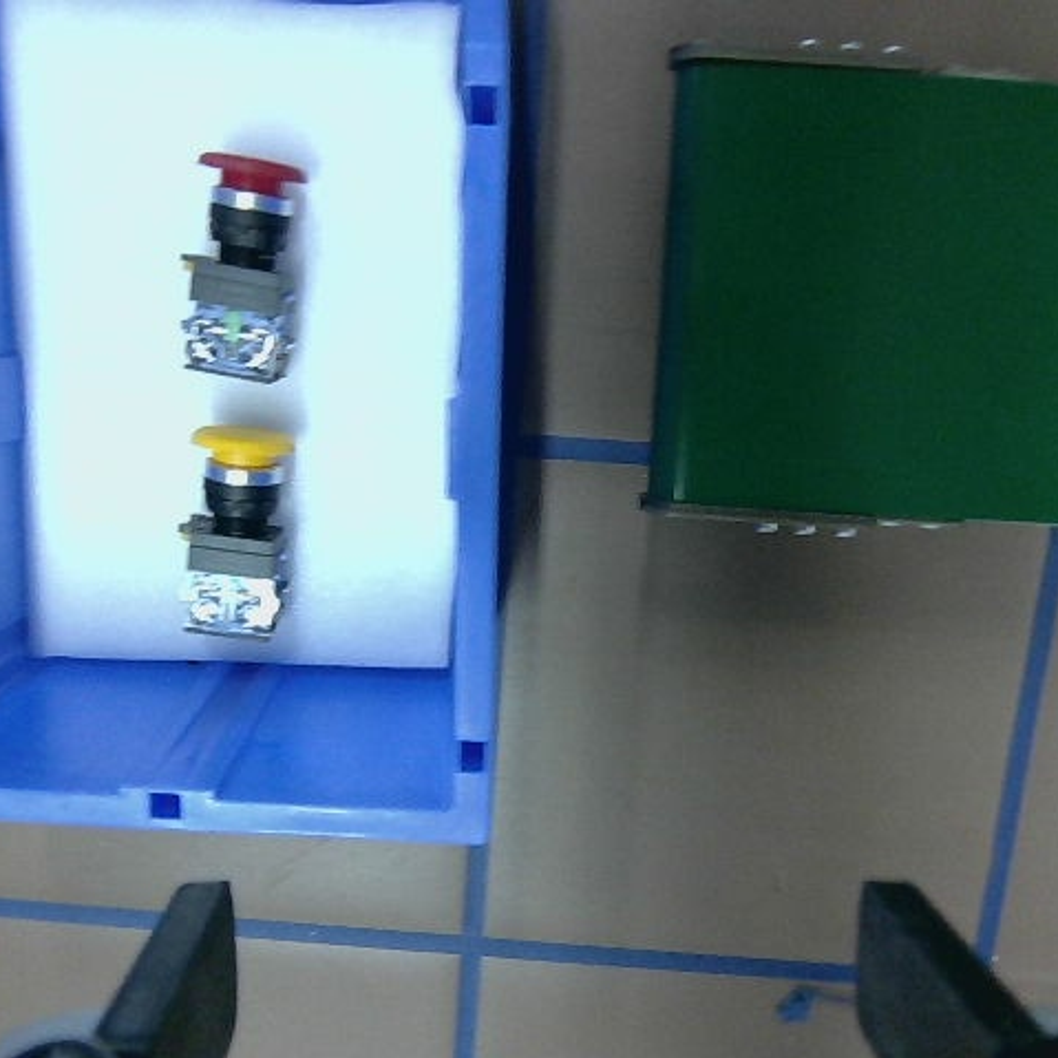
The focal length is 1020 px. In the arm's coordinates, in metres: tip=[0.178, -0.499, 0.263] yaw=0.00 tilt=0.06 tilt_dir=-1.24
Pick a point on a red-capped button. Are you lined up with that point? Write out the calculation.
Red-capped button: pixel (241, 175)
Where the gripper would land: (498, 564)
Offset right in the image ≈ -0.091 m
Offset up in the image ≈ 0.150 m
Image right, in the arm's axes = (cos(yaw), sin(yaw)) = (cos(0.00), sin(0.00)) = (1.000, 0.000)
Image up, in the arm's axes = (-sin(yaw), cos(yaw)) = (0.000, 1.000)
Move = offset right × image right + offset up × image up = -0.091 × (1.000, 0.000) + 0.150 × (0.000, 1.000) = (-0.091, 0.150) m
Target = tip + move = (0.178, -0.499) + (-0.091, 0.150) = (0.087, -0.349) m
Distance to move = √((-0.091)² + 0.150²) = 0.175 m
Lined up (within 0.02 m)? 0.175 ≥ 0.02, so no
